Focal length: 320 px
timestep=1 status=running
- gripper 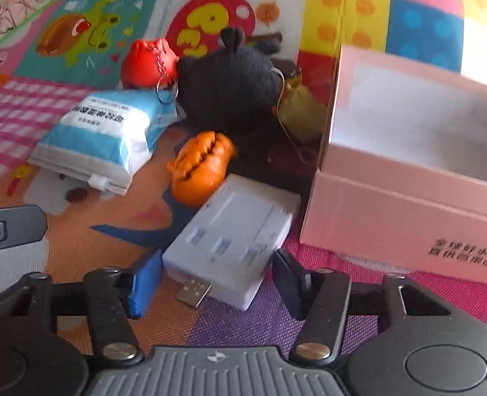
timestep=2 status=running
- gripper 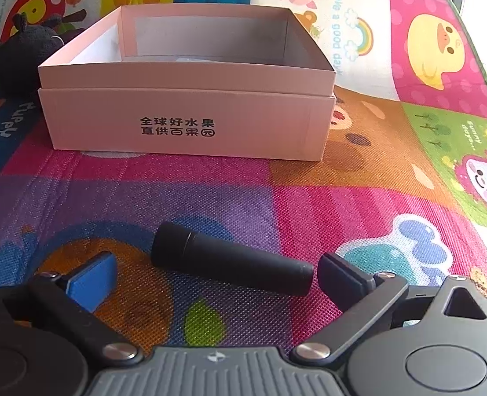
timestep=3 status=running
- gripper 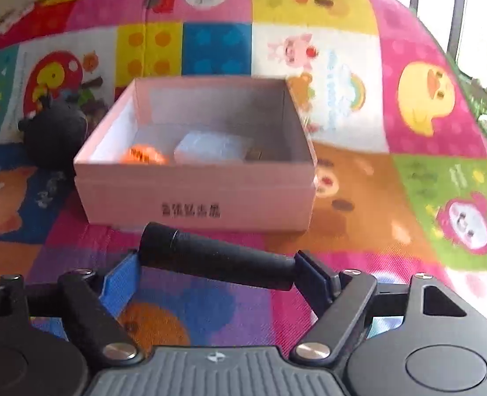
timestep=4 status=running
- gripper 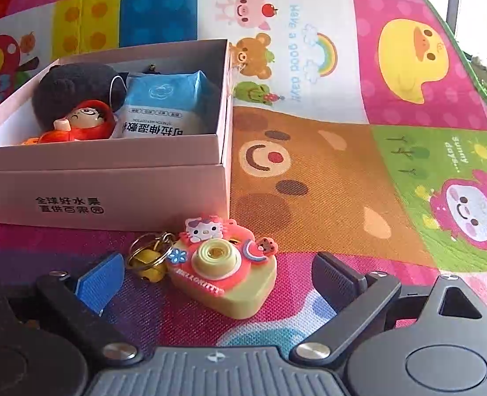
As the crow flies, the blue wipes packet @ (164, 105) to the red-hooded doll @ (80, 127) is 7.1 centimeters.
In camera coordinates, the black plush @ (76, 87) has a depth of 25.0 centimeters.
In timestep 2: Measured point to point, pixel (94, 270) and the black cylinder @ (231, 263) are 5.6 centimeters apart.
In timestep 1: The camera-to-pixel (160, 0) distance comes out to 37.3 centimeters.
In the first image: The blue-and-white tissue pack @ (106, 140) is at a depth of 19.6 centimeters.
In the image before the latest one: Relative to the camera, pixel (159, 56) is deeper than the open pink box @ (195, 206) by 17.0 centimeters.
